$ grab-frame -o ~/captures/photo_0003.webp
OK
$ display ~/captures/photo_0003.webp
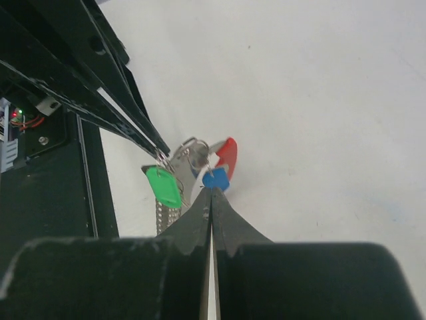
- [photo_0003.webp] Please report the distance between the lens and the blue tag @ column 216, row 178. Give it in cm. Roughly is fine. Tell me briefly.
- Approximately 22 cm.
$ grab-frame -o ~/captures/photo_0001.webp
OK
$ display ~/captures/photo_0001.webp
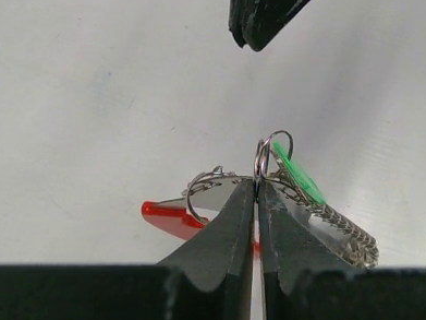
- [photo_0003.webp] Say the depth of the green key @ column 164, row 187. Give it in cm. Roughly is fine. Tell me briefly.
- About 19 cm.
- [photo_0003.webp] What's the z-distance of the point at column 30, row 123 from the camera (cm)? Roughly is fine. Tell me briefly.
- 42 cm, roughly.
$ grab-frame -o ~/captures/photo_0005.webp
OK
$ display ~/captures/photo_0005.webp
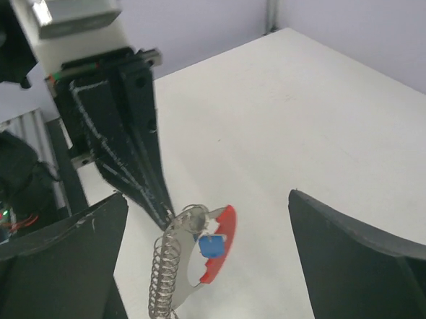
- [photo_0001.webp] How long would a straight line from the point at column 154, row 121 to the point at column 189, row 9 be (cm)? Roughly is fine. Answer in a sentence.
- It's about 11 cm.
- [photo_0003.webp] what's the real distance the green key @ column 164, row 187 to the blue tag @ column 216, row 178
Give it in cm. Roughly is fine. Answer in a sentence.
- It's about 5 cm.
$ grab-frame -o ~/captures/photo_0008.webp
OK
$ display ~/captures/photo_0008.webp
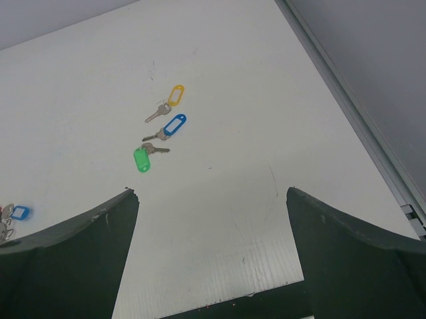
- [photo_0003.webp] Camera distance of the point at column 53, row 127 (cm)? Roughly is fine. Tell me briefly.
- 41 cm or so.
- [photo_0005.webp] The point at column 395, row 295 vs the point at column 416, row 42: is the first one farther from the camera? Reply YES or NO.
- NO
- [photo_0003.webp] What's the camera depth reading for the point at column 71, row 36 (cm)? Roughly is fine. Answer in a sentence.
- Its depth is about 13 cm.
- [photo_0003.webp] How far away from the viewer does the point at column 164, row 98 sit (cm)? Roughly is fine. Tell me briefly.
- About 41 cm from the camera.
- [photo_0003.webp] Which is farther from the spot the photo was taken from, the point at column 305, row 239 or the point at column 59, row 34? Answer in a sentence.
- My answer is the point at column 305, row 239.
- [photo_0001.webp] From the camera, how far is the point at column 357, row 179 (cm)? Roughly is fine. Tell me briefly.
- 29 cm from the camera.
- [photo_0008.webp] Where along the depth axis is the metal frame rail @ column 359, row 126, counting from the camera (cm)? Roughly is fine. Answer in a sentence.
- I'd say 40 cm.
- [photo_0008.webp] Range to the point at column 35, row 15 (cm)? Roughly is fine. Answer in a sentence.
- The camera is 63 cm from the point at column 35, row 15.
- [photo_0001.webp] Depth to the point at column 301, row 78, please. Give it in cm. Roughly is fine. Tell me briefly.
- Depth: 33 cm.
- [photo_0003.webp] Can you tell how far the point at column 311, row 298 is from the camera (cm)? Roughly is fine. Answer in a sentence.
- It's about 3 cm away.
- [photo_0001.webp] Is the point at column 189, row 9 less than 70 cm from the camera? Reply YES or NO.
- YES
